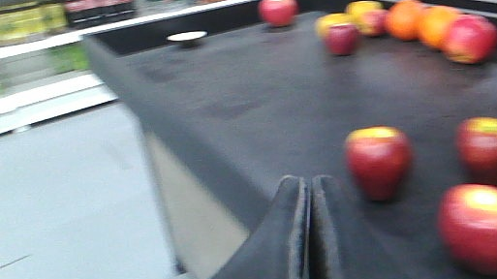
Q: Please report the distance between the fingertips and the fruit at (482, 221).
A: It's 13.7 in.
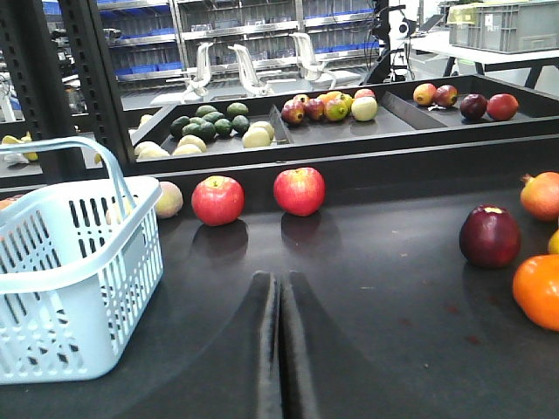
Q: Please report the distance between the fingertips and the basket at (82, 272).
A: It's 13.6 in.
